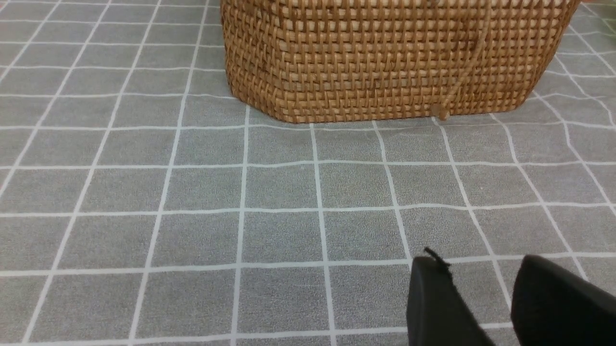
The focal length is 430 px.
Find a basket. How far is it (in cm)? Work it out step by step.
Position in the image: (334, 60)
Edges: (225, 61), (549, 61)
Apparent size = 549 - 225 = 324 px
Actual size ≈ 24.5 cm
Depth = focal length · actual size / apparent size = 430 · 24.5 / 324 = 32.5 cm
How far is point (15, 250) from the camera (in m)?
0.239
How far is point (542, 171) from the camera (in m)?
0.304
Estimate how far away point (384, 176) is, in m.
0.293
